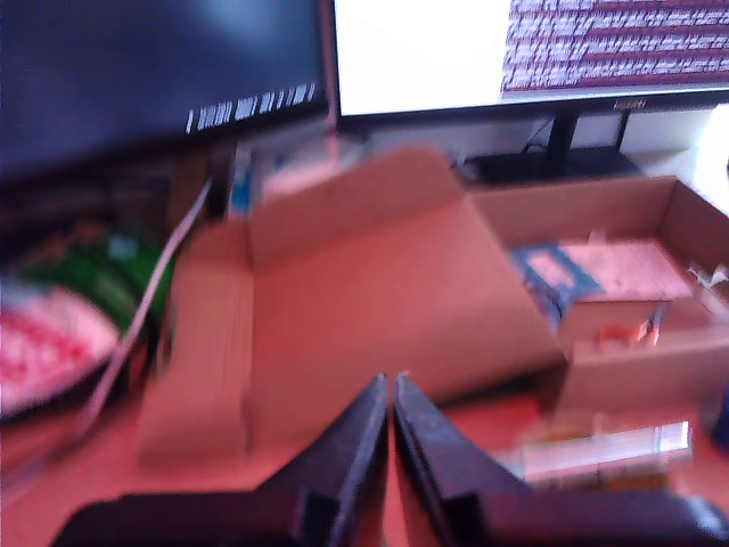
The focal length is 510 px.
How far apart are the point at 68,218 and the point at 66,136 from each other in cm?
18.6

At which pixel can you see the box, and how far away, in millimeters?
(376, 296), 376 millimeters

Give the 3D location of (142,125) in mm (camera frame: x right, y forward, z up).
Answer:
(-163, 360, 110)

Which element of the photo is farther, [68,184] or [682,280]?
[682,280]

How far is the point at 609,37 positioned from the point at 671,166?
0.870ft

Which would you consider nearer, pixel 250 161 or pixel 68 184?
pixel 68 184

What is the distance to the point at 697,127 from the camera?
68.1 centimetres

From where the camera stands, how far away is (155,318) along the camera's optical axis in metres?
0.397

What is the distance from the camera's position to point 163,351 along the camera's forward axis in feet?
1.155

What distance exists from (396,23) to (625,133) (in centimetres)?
39.3

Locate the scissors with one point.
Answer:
(625, 333)

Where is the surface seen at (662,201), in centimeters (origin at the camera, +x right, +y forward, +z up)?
(26.7, 48.7, 7.8)

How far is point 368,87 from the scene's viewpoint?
0.445m

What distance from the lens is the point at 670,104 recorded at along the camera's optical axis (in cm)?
49.8

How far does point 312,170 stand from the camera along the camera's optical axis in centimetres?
51.5

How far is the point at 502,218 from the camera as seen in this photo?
472 millimetres

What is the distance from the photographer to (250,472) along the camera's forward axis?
309 mm

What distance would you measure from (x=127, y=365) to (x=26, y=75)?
19.3cm

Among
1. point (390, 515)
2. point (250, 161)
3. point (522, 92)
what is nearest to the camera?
point (390, 515)
